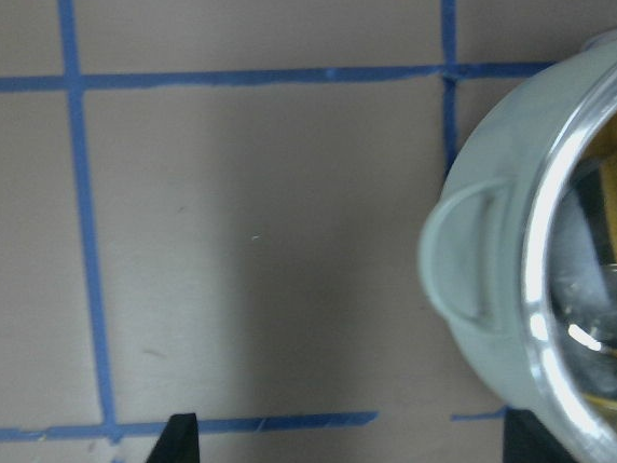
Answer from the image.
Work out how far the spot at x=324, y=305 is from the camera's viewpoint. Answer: Around 0.345 metres
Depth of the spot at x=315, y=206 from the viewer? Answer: Around 0.339 metres
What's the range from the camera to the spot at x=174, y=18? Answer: Around 0.326 metres
